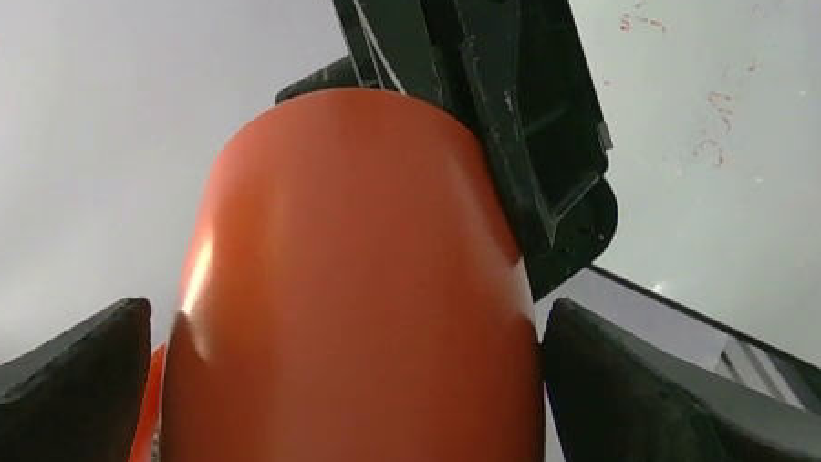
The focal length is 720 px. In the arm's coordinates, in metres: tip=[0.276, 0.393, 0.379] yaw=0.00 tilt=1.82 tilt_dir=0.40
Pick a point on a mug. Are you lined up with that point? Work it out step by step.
Mug: pixel (343, 404)
Where the gripper would land, going straight down: (339, 309)
Error right in the picture ~ -0.020 m
Error up in the picture ~ -0.039 m
Picture right, in the arm's axes = (cos(yaw), sin(yaw)) = (cos(0.00), sin(0.00)) = (1.000, 0.000)
Picture up, in the arm's axes = (-sin(yaw), cos(yaw)) = (0.000, 1.000)
Move = error right * picture right + error up * picture up = -0.020 * (1.000, 0.000) + (-0.039) * (0.000, 1.000) = (-0.020, -0.039) m
Goal = tip + move = (0.276, 0.393) + (-0.020, -0.039) = (0.256, 0.354) m
Distance to move = sqrt((-0.020)**2 + (-0.039)**2) = 0.044 m
Lined up (within 0.02 m)? 0.044 >= 0.02, so no
